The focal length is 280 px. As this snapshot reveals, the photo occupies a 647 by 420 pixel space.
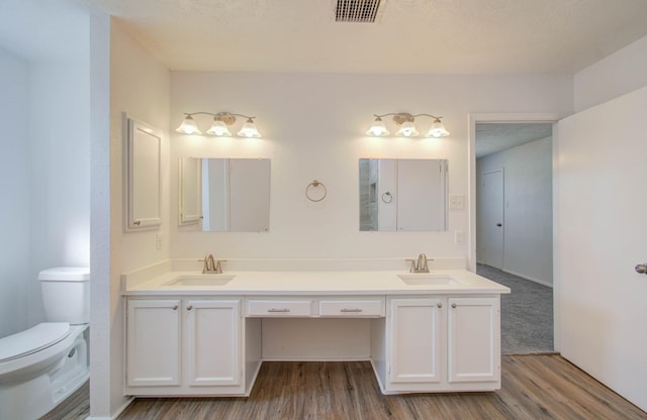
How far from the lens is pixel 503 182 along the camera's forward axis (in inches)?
222

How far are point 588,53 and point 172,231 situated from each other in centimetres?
349

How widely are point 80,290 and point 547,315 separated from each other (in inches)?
181

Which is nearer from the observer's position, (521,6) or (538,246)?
(521,6)

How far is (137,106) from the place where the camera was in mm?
1938

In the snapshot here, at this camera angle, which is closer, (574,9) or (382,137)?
(574,9)

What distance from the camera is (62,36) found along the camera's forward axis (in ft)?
6.25

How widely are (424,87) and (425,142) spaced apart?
1.53 ft

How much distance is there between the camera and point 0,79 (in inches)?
81.8

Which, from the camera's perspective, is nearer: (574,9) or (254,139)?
(574,9)

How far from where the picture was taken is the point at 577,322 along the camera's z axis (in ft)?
7.29

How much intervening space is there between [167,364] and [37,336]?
86 cm

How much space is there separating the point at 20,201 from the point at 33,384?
4.45 ft

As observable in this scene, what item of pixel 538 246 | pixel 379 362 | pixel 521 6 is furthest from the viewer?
pixel 538 246

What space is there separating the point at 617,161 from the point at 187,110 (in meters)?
3.18

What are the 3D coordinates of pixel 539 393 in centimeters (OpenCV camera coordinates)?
(148, 126, 195)

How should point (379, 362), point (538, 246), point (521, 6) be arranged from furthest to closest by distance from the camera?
point (538, 246) → point (379, 362) → point (521, 6)

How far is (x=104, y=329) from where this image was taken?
1701mm

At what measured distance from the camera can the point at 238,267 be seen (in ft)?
7.71

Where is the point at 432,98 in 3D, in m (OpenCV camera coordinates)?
(0.92, -0.95, 2.41)

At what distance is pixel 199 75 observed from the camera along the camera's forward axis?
7.73 feet

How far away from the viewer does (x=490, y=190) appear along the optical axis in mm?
6125

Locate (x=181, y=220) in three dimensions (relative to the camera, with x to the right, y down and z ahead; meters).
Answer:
(-1.18, 0.09, 2.36)
